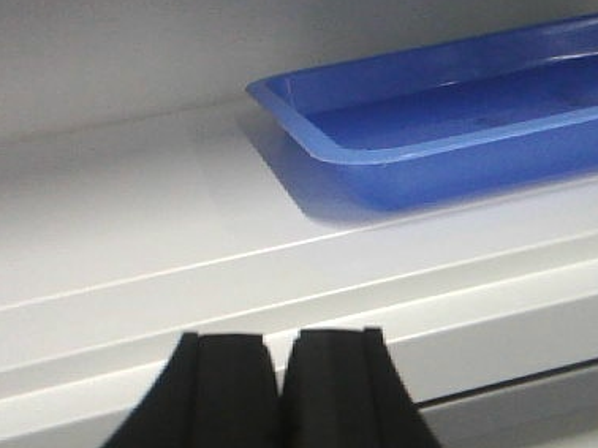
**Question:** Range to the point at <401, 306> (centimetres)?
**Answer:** 28.1

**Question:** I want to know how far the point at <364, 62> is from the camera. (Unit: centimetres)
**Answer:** 55.8

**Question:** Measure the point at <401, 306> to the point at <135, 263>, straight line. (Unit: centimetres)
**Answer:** 12.3

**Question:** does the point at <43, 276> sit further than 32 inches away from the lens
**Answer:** no

